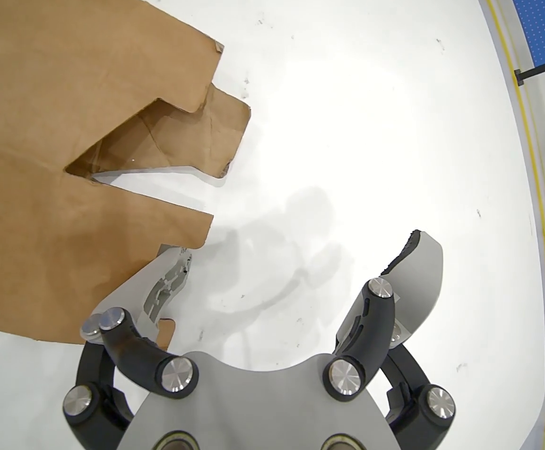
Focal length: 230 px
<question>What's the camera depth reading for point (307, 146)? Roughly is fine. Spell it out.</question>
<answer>fifteen centimetres</answer>
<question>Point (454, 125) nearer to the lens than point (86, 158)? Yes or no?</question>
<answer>no</answer>
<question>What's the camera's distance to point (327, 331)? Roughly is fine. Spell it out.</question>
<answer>sixteen centimetres</answer>
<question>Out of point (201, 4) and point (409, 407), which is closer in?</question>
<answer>point (409, 407)</answer>
